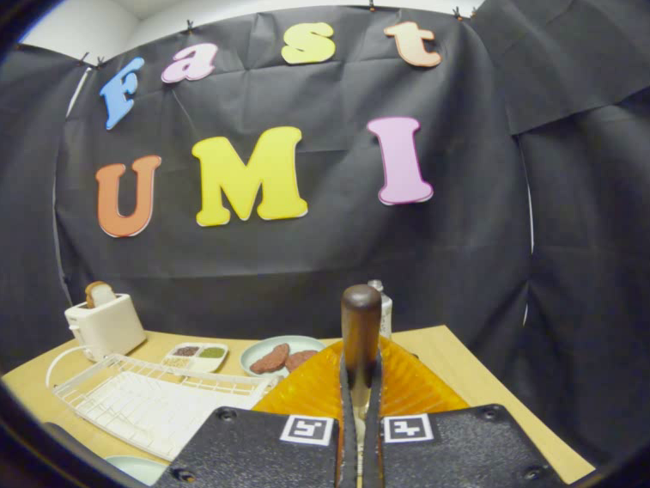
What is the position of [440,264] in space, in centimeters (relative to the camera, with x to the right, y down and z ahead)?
(36.3, 7.7, 81.9)

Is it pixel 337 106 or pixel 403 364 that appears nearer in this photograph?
pixel 403 364

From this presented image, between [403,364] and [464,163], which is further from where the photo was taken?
[464,163]

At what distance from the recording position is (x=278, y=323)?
32.52 inches

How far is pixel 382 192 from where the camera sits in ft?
2.64

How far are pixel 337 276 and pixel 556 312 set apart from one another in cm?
72.5

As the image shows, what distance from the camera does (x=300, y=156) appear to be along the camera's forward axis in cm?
80.9

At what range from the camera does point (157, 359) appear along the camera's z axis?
0.56 meters

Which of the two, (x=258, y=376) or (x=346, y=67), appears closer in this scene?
(x=258, y=376)

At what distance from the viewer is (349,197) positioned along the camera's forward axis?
31.83 inches

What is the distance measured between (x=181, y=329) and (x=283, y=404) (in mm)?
927

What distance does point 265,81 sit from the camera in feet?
2.57

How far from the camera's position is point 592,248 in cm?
47.4

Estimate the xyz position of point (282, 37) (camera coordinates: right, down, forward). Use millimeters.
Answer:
(-208, -903, 763)

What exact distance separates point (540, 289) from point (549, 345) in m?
0.23

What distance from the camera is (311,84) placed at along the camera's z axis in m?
0.79

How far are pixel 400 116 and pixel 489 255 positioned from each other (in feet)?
1.99
